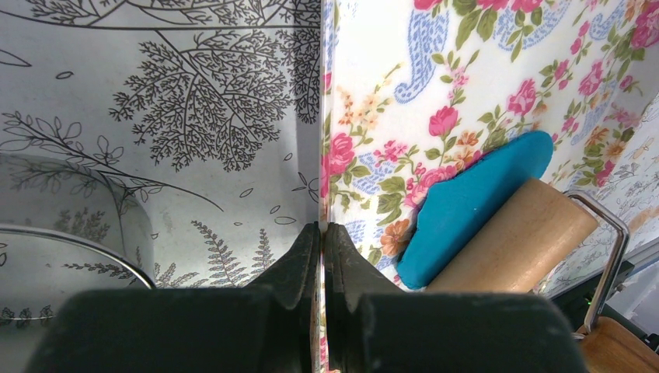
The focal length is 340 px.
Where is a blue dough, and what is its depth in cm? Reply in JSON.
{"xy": [465, 198], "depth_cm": 18.0}
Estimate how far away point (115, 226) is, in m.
0.100
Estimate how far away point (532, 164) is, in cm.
19.0
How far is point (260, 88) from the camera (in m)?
0.111
